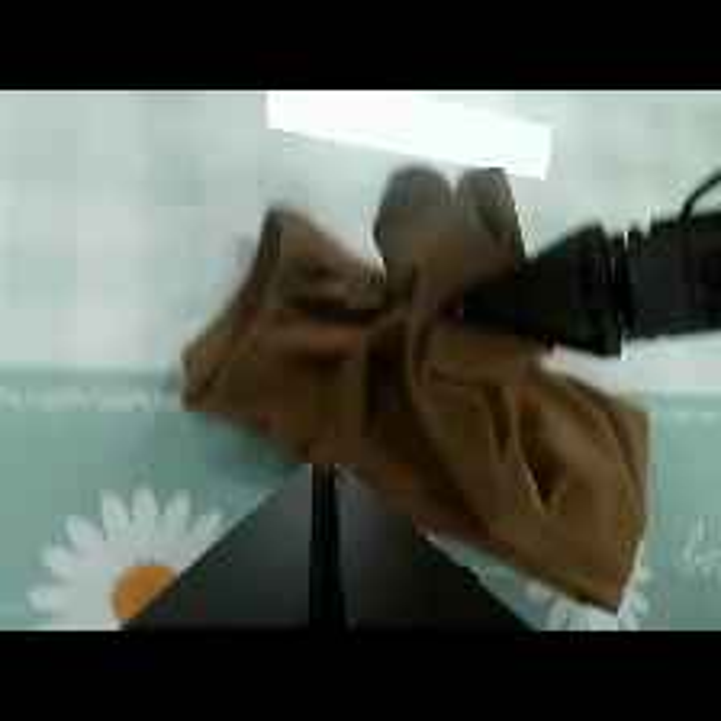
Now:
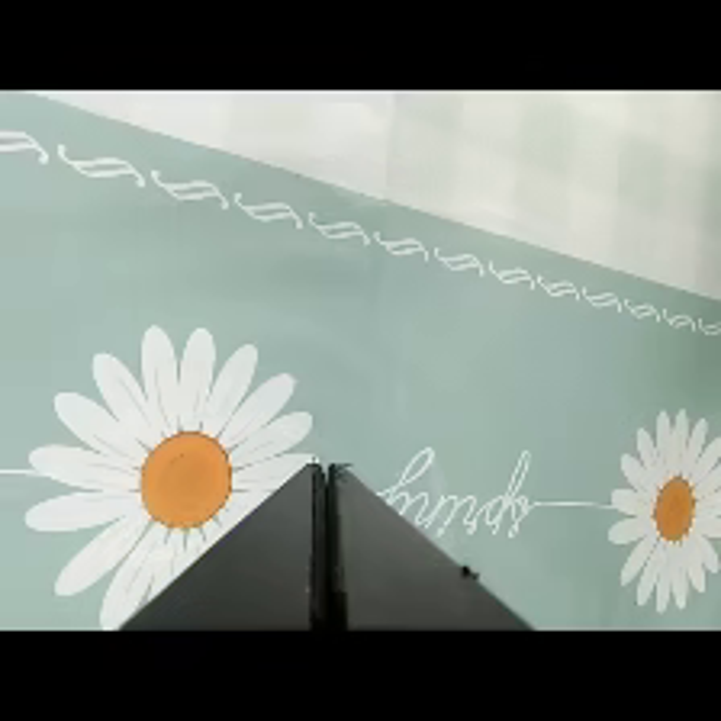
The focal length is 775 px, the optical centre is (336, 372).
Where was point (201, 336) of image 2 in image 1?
[144, 492]
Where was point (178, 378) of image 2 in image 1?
[131, 524]
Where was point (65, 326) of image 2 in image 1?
[46, 502]
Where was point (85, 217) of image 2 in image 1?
[51, 427]
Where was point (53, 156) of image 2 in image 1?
[25, 397]
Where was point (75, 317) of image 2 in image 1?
[52, 495]
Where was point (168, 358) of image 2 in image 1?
[122, 512]
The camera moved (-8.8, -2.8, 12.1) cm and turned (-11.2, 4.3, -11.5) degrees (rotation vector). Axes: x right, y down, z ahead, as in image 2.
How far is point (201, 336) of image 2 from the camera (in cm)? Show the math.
Match in image 1: (144, 492)
Lens distortion: small
Without the rotation = (144, 492) rotated by (11.2, -4.3, 11.5) degrees = (77, 294)
Disparity in x = 77 - 201 = -124 px
Pixels from centre = 77 - 336 = -259 px
Depth = (focal length * move right - pixels from centre * move ahead) / disparity = (775 * (-8.8) - (-259) * 12.1) / (-124) = (-6820 - (-3133.9)) / (-124) = -3686.1 / (-124) = 29.7 cm
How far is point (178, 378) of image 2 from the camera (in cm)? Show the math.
Match in image 1: (131, 524)
Lens distortion: small
Without the rotation = (131, 524) rotated by (11.2, -4.3, 11.5) degrees = (59, 323)
Disparity in x = 59 - 178 = -119 px
Pixels from centre = 59 - 336 = -277 px
Depth = (focal length * move right - pixels from centre * move ahead) / disparity = (775 * (-8.8) - (-277) * 12.1) / (-119) = (-6820 - (-3351.7)) / (-119) = -3468.3 / (-119) = 29.1 cm
